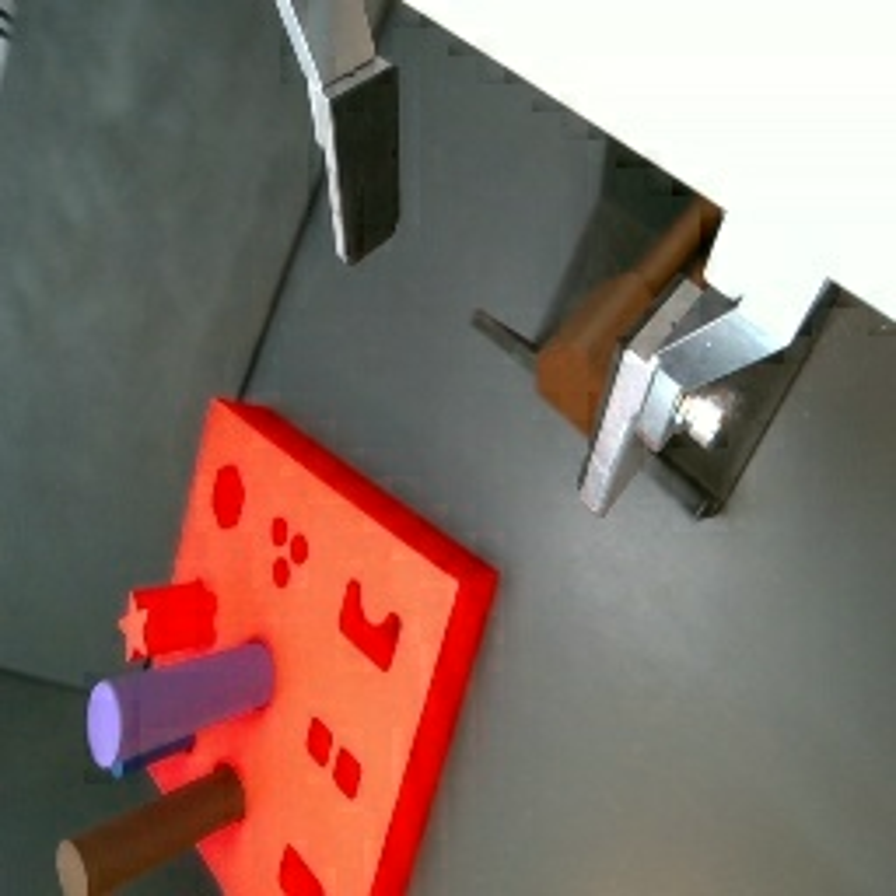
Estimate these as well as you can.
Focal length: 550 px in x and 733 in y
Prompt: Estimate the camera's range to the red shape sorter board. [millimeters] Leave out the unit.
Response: 317

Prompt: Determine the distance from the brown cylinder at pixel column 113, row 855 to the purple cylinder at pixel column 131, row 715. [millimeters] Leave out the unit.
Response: 70

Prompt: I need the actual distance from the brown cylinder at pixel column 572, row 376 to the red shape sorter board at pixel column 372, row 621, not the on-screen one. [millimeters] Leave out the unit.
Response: 163

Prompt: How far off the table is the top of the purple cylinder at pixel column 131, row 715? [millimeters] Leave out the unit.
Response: 150

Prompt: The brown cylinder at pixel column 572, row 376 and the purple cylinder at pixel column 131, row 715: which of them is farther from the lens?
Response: purple cylinder

